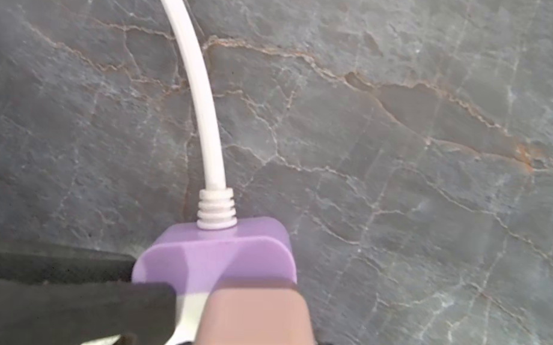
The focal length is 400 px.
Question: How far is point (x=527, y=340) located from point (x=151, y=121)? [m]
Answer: 0.156 meters

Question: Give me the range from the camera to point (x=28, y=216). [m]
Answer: 0.148 meters

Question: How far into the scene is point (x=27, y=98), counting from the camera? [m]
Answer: 0.146 meters

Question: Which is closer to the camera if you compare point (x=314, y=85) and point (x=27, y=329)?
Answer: point (x=27, y=329)

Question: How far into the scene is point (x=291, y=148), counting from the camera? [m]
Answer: 0.151 meters

